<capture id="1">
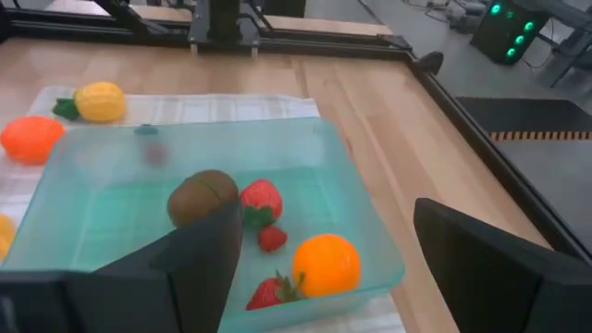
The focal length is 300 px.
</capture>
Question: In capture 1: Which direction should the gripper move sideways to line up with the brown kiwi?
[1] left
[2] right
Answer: [1] left

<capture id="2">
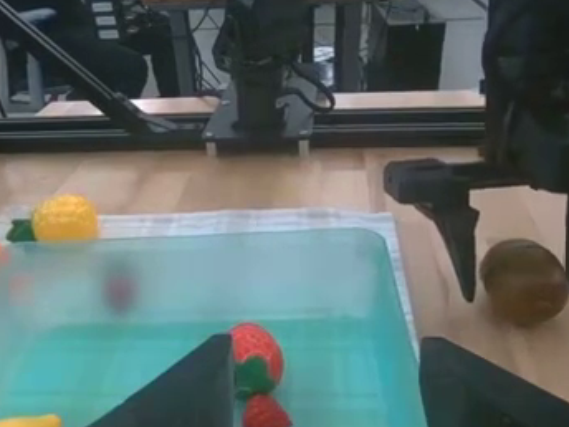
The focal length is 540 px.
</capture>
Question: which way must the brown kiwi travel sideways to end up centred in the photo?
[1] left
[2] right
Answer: [1] left

